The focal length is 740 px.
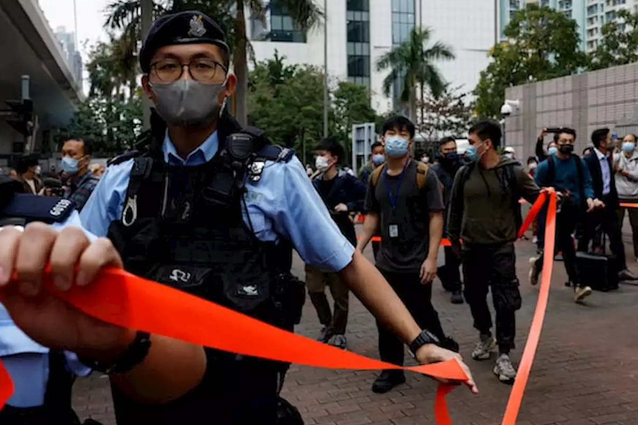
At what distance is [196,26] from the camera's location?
2.19 metres

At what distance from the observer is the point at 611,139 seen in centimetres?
1058

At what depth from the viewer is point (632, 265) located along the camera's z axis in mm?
10771

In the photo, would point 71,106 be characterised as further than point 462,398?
Yes

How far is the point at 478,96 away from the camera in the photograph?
4125 centimetres

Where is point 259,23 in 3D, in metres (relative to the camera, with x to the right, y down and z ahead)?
(-2.05, -6.53, 25.47)

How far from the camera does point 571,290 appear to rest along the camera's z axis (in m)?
8.93

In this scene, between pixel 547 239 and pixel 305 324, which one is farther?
pixel 305 324

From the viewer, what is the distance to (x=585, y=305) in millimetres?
7992

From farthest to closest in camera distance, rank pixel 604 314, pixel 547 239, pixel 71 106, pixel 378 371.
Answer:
pixel 71 106 > pixel 604 314 > pixel 378 371 > pixel 547 239

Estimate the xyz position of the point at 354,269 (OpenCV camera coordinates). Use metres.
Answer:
(0.10, 0.17, 2.16)

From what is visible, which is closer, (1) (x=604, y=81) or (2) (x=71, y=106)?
(1) (x=604, y=81)

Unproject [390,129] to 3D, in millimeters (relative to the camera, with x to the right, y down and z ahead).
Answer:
(561, -645, 5752)

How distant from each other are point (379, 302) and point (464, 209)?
4104 mm

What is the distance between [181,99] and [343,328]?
4721mm

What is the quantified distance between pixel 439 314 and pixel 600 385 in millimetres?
2667

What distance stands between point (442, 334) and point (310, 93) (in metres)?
42.2

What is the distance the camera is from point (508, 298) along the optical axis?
5.64 meters

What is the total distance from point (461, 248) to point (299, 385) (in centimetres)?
177

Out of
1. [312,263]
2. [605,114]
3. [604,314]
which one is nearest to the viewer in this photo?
[312,263]

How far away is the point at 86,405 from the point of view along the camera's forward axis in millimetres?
5143

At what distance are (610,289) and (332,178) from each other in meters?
3.91

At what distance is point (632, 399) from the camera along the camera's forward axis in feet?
16.3
